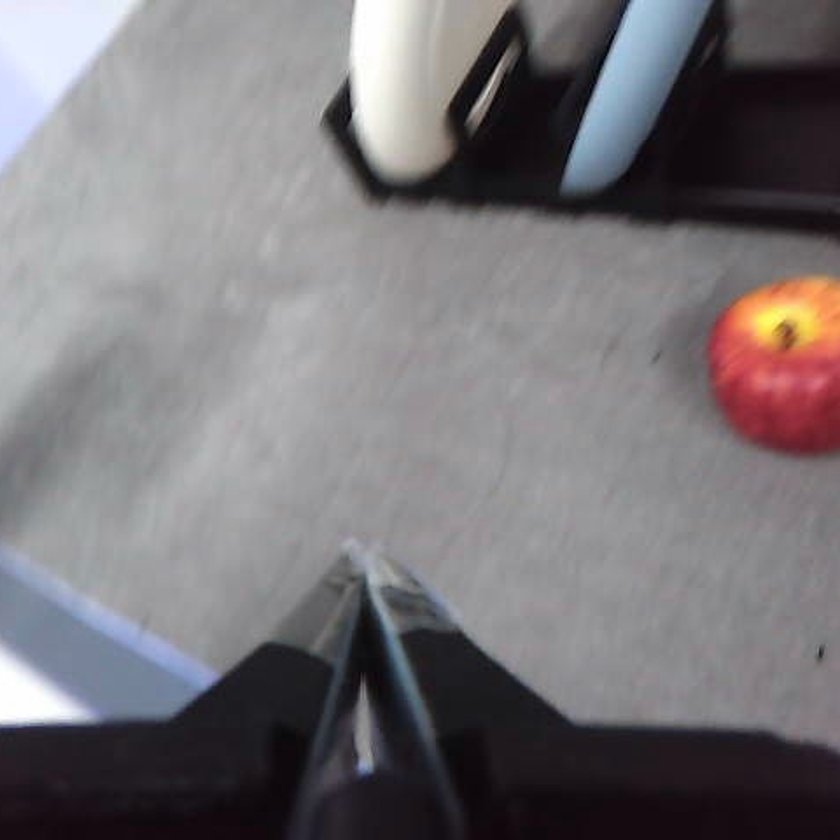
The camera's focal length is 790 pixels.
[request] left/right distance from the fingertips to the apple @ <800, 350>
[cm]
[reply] right 17.7
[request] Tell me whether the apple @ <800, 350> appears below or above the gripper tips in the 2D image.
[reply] above
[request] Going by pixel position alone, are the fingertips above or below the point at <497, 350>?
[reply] below
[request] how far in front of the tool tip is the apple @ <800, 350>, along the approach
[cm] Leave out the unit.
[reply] 19.4
